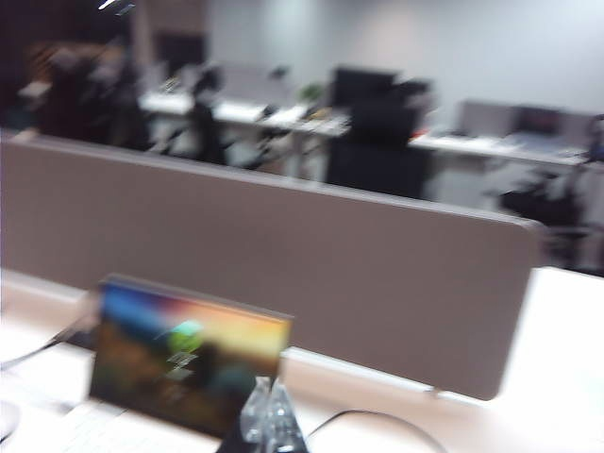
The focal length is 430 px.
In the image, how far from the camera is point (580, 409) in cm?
76.8

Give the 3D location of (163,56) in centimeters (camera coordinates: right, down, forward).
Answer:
(-154.5, -181.6, 463.6)

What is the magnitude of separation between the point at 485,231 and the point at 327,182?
1.491 metres

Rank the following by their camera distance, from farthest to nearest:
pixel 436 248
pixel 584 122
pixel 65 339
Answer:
pixel 584 122, pixel 65 339, pixel 436 248

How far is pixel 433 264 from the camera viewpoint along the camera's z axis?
2.200 feet

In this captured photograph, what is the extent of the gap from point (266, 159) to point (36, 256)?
317.5 centimetres

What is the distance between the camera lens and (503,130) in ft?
13.023

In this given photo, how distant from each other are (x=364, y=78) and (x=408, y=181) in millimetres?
2178

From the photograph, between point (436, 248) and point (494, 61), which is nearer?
point (436, 248)

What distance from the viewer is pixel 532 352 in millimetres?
913

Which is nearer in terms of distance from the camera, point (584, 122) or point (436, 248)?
point (436, 248)

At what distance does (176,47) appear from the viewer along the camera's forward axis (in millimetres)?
4573

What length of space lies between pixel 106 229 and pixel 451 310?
0.649 meters

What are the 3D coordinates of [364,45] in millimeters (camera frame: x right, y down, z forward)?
(605, -1894, 4551)

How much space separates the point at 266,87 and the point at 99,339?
3.957 meters

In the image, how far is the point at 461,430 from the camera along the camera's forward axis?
2.278 ft

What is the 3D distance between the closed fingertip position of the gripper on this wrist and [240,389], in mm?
560

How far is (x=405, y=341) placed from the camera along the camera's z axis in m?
0.728

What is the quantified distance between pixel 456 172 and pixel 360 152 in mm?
2309

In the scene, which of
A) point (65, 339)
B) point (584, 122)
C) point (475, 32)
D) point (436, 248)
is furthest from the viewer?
point (475, 32)

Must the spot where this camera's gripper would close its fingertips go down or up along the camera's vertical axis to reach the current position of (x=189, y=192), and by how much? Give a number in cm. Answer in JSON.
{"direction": "up", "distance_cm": 9.3}

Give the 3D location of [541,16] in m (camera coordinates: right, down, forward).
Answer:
(2.235, -1.994, 4.110)

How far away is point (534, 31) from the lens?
4.163 meters

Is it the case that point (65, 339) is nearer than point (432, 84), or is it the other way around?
point (65, 339)

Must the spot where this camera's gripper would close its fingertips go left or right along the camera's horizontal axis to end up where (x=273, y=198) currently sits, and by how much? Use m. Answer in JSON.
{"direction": "left", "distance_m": 0.048}

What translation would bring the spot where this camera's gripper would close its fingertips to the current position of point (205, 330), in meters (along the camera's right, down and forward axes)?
(-0.141, 0.118, 0.533)

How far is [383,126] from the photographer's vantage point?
201.7 cm
